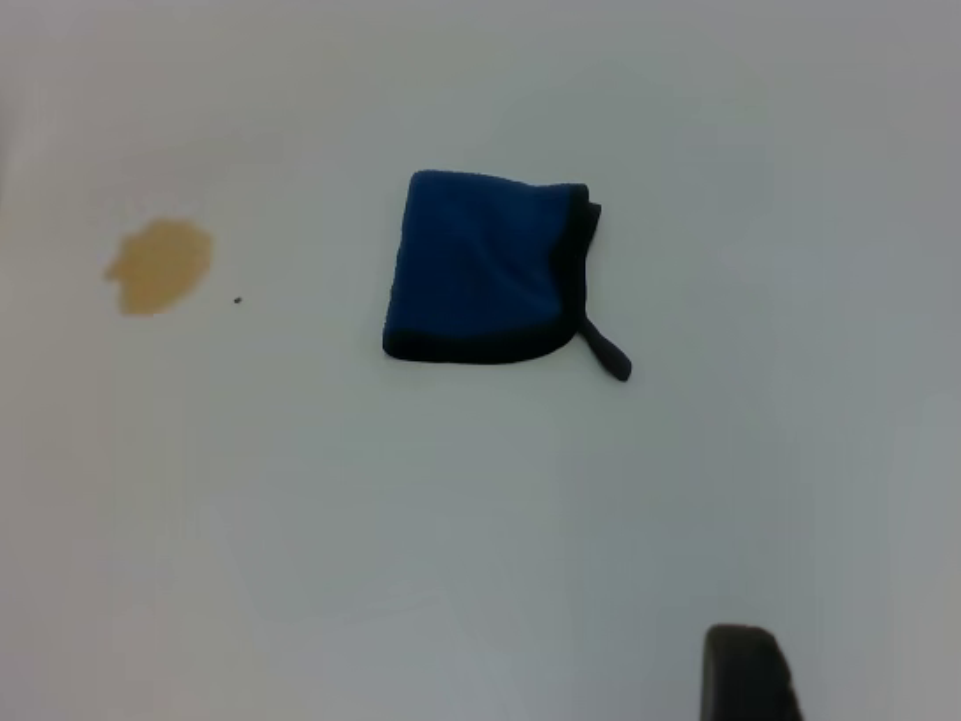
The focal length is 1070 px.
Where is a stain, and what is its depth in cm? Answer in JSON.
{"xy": [163, 265], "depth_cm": 60.0}
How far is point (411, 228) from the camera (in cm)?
59.7
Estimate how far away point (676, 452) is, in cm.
53.5
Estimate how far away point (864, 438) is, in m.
0.540
